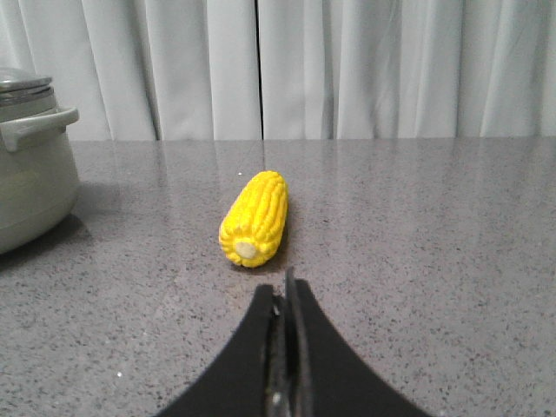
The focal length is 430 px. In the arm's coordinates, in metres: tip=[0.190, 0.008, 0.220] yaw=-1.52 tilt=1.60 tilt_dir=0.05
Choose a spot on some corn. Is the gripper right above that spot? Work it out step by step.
Corn: pixel (252, 228)
Spot straight below the gripper: below the image
Gap right in the image ≈ -0.027 m
Gap up in the image ≈ 0.216 m
Image right, in the arm's axes = (cos(yaw), sin(yaw)) = (cos(-1.52), sin(-1.52)) = (0.051, -0.999)
Image up, in the arm's axes = (-sin(yaw), cos(yaw)) = (0.999, 0.051)
Move = gap right * image right + gap up * image up = -0.027 * (0.051, -0.999) + 0.216 * (0.999, 0.051) = (0.214, 0.038) m
New position = tip + move = (0.190, 0.008) + (0.214, 0.038) = (0.404, 0.046) m
Distance to move = sqrt(0.214^2 + 0.038^2) = 0.217 m
Lined up (within 0.02 m)? 0.217 >= 0.02, so no
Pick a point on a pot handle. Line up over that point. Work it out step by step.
Pot handle: pixel (16, 129)
Spot straight below the gripper: below the image
Gap right in the image ≈ -0.212 m
Gap up in the image ≈ 0.247 m
Image right, in the arm's axes = (cos(yaw), sin(yaw)) = (cos(-1.52), sin(-1.52)) = (0.051, -0.999)
Image up, in the arm's axes = (-sin(yaw), cos(yaw)) = (0.999, 0.051)
Move = gap right * image right + gap up * image up = -0.212 * (0.051, -0.999) + 0.247 * (0.999, 0.051) = (0.236, 0.224) m
New position = tip + move = (0.190, 0.008) + (0.236, 0.224) = (0.426, 0.232) m
Distance to move = sqrt(0.236^2 + 0.224^2) = 0.325 m
Lined up to begin with (within 0.02 m)? 0.325 >= 0.02, so no
